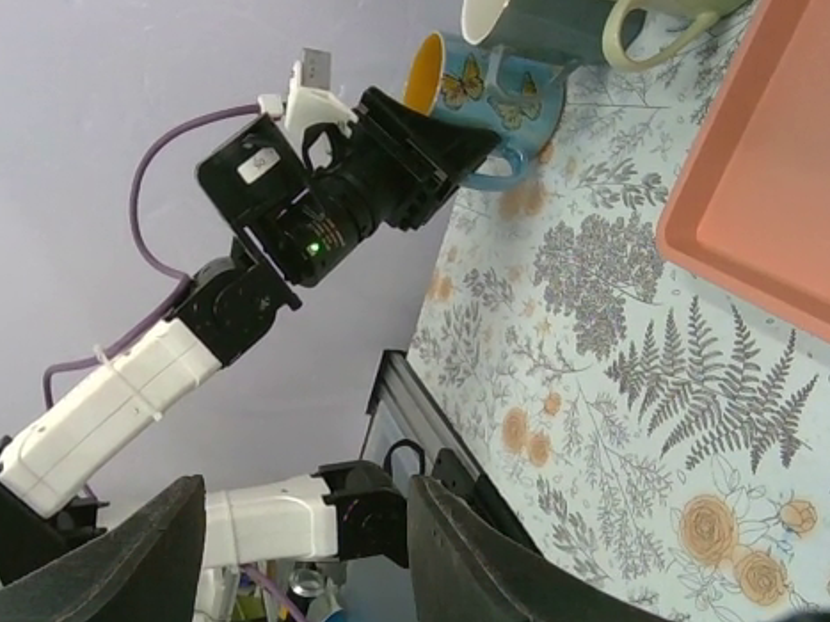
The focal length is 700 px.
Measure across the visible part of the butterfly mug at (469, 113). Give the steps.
True span ~ 13.4 cm
Opposite edges: (405, 93), (549, 138)
Apparent span = sqrt((549 - 405)**2 + (138 - 93)**2) = 151 px
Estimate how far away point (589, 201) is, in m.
0.537
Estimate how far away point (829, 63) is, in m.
0.339
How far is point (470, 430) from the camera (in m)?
0.676
